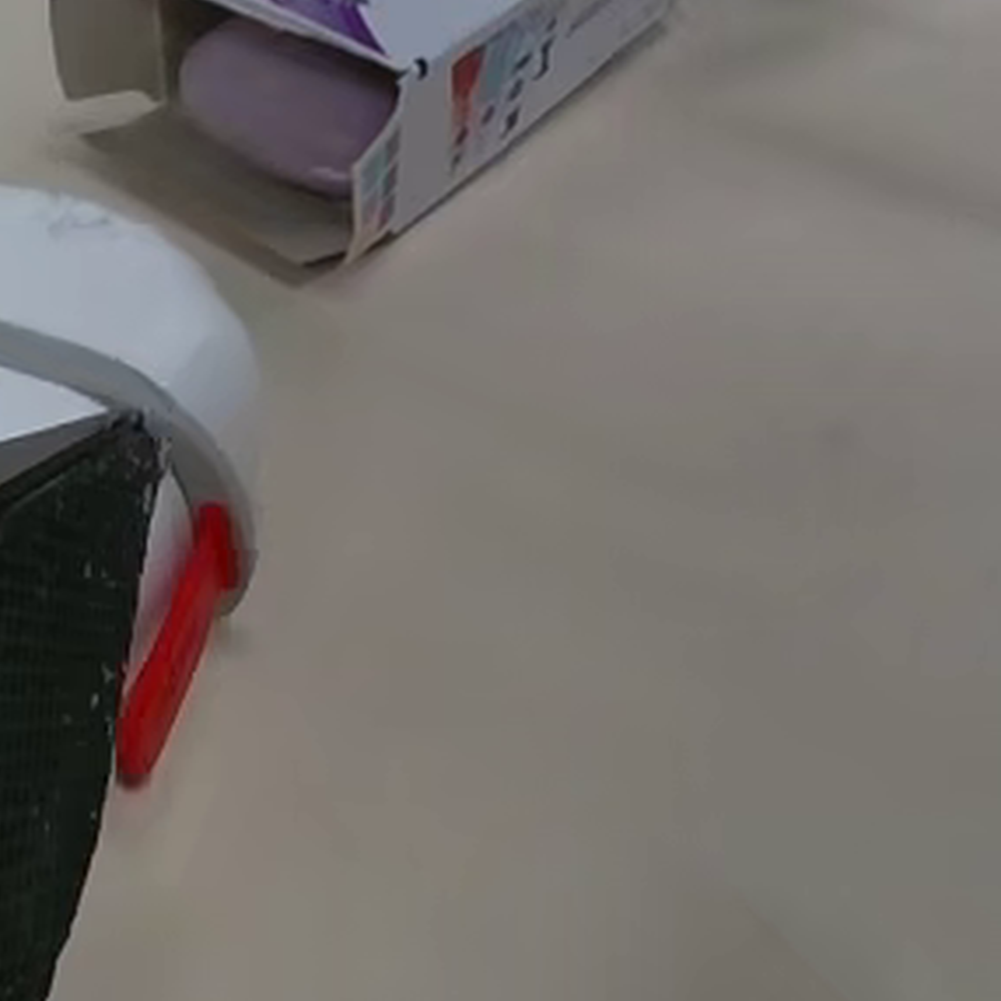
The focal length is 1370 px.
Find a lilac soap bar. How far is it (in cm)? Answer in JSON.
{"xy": [278, 99], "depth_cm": 22.4}
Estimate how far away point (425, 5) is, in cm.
22.9
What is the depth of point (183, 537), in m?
0.156
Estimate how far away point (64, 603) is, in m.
0.082
